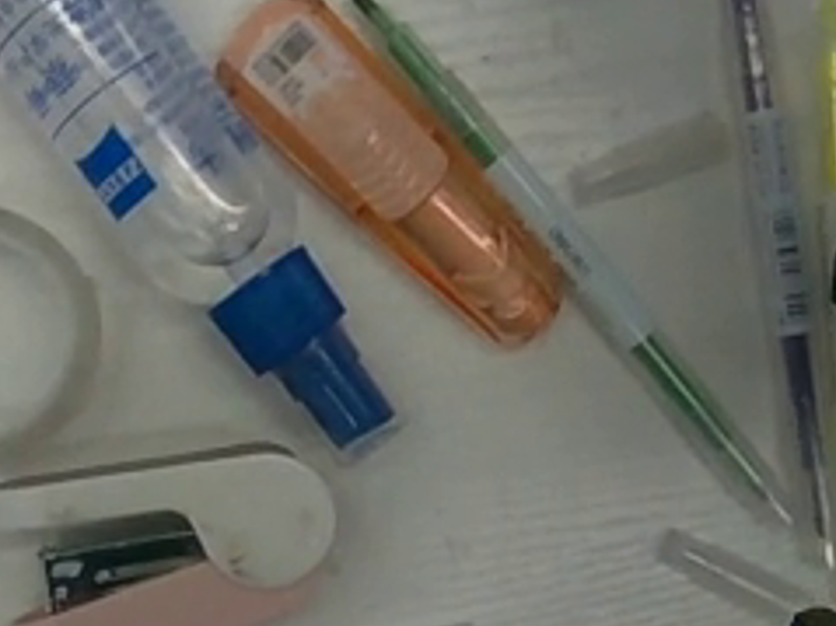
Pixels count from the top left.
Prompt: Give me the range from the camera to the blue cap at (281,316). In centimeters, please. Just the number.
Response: 25.8

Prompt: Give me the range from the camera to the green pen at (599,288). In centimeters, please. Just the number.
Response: 28.7

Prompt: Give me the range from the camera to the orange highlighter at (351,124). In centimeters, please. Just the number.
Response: 26.9

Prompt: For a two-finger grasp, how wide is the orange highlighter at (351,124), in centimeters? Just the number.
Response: 2.6

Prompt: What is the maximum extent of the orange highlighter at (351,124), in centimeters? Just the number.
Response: 8.5

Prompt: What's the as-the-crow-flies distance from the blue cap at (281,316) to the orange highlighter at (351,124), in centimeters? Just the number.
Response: 4.3

